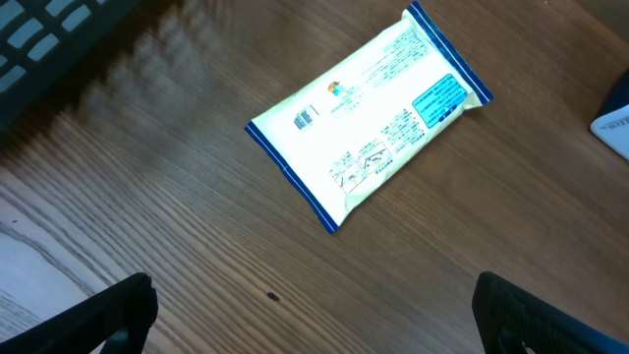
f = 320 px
Ignoring sideways offset, the packet at (341, 134) is ahead of the fingertips along the gripper's axis by 240 mm.
The packet at (341, 134) lies to the gripper's right.
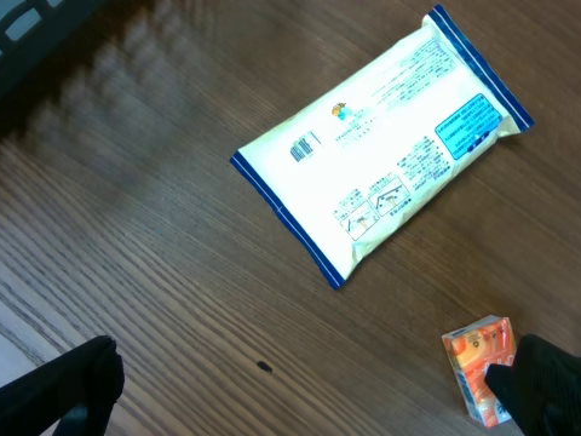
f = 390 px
Ignoring sideways offset, the packet at (350, 165) is ahead of the fingertips along the gripper's axis by 242 mm.
The packet at (350, 165) lies to the gripper's right.
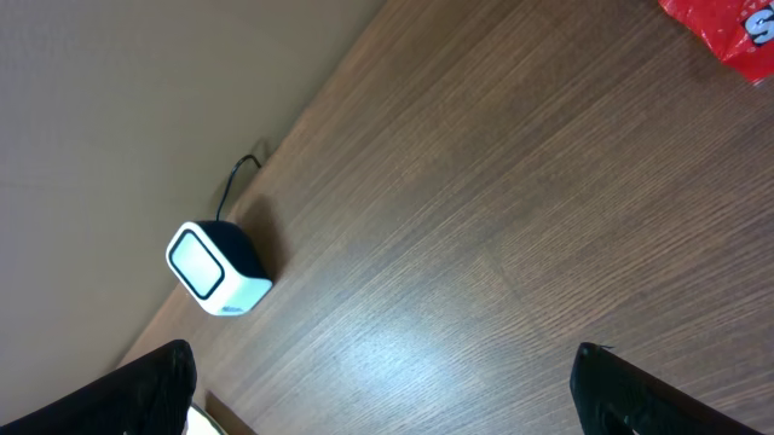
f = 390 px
Ignoring sideways offset, the red pouch is ahead of the fingertips along the gripper's axis by 217 mm.
The red pouch lies to the gripper's right.
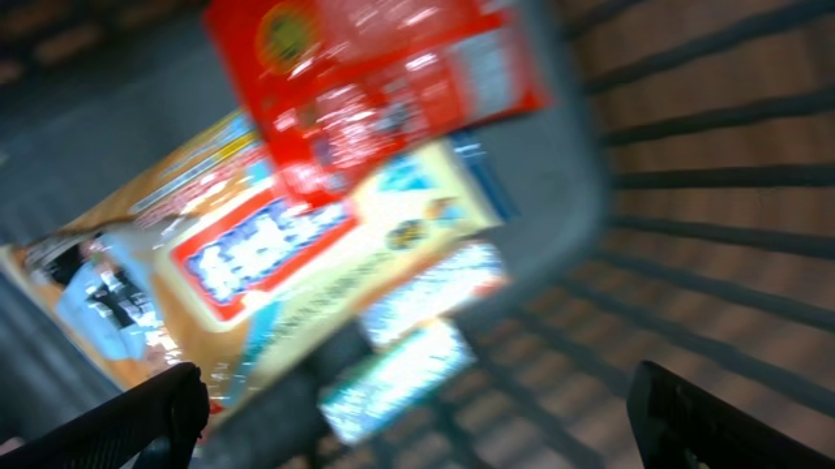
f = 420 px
Ignoring sideways offset, the red pack is ahead of the fingertips along the gripper's axis by 147 mm.
The packet at (204, 274) lies to the gripper's left.
